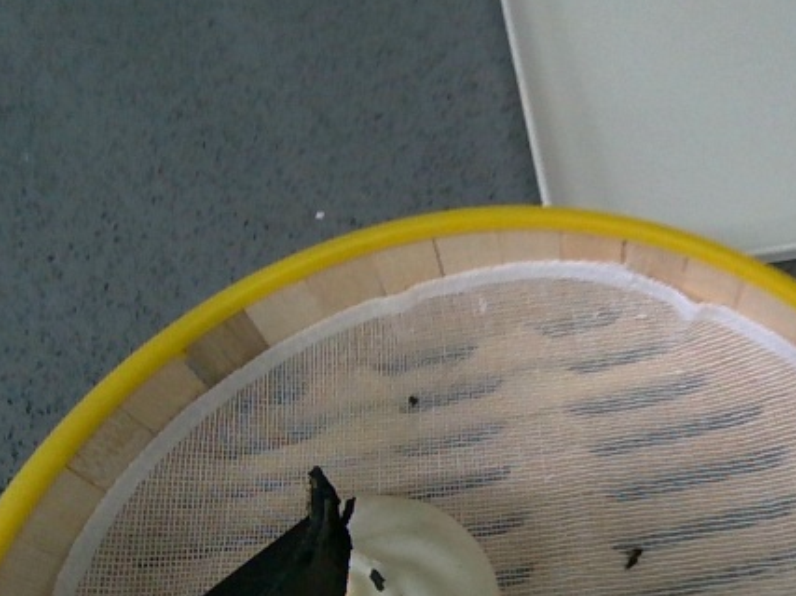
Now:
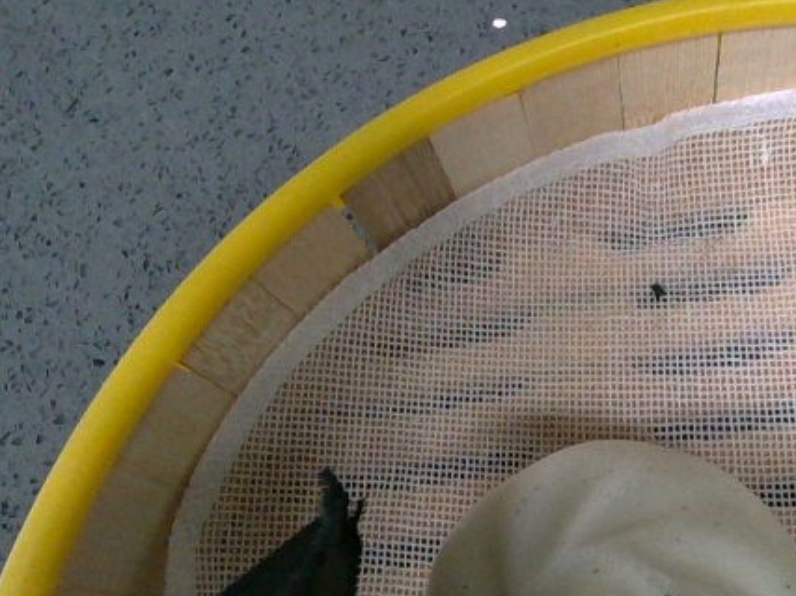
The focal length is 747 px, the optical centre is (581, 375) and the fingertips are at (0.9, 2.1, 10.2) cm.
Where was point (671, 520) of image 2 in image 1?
[395, 533]
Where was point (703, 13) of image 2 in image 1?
[419, 228]
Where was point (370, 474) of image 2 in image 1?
[207, 541]
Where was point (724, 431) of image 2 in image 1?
[455, 489]
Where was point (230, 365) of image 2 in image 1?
[102, 469]
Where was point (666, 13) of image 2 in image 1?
[396, 229]
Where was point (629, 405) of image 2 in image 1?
[391, 478]
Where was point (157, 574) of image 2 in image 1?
out of view
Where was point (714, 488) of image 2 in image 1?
[422, 515]
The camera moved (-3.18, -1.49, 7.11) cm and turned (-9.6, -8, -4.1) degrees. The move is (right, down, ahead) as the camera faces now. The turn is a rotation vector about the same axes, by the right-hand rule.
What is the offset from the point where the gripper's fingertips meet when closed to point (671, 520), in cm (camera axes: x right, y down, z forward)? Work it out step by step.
Match in image 1: (395, 533)
Lens distortion: small
With the camera's turn undone = (395, 533) rotated by (9.6, 8, 4.1) degrees = (499, 394)
Parallax in x = 499 - 671 = -172 px
Pixels from centre = 499 - 581 = -82 px
Depth = (focal length × move right - pixels from centre × move ahead) / parallax = (747 × (-3.18) - (-82) × 7.11) / (-172) = (-2375.46 - (-583.02)) / (-172) = -1792.44 / (-172) = 10.4 cm
Right of the camera = (x - centre x) × depth / focal length = (671 - 581) × 10.4 / 747 = 1.3 cm
Down from the camera = (y - centre y) × depth / focal length = (520 - 375) × 10.4 / 747 = 2.0 cm
Offset = (right, down, depth) - fingertips = (1.3, 2.0, 10.4) - (0.9, 2.1, 10.2) = (0.4, -0.1, 0.2) cm
If I closed now, would that point be between the fingertips? yes
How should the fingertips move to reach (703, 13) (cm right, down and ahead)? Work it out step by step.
Match in image 1: (419, 228)
Lens distortion: small
With the camera's turn undone = (419, 228) rotated by (9.6, 8, 4.1) degrees = (536, 89)
Parallax in x = 536 - 703 = -167 px
Pixels from centre = 536 - 581 = -45 px
Depth = (focal length × move right - pixels from centre × move ahead) / parallax = (747 × (-3.18) - (-45) × 7.11) / (-167) = (-2375.46 - (-319.95)) / (-167) = -2055.51 / (-167) = 12.3 cm
Right of the camera = (x - centre x) × depth / focal length = (703 - 581) × 12.3 / 747 = 2.0 cm
Down from the camera = (y - centre y) × depth / focal length = (13 - 375) × 12.3 / 747 = -6.0 cm
Offset = (right, down, depth) - fingertips = (2.0, -6.0, 12.3) - (0.9, 2.1, 10.2) = (1.1, -8.1, 2.1) cm
If I closed now, would that point be between the fingertips? no
